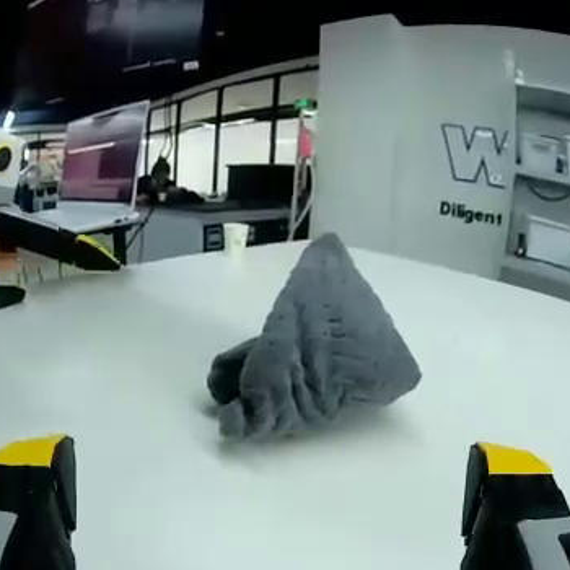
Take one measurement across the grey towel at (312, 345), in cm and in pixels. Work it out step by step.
Actual span ≈ 16.9 cm
Edges: (217, 402), (381, 304)
Span in pixels = √((381 − 217)² + (402 − 304)²) = 191 px
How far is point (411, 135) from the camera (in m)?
2.347
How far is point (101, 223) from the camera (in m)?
0.595
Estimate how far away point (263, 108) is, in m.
3.800
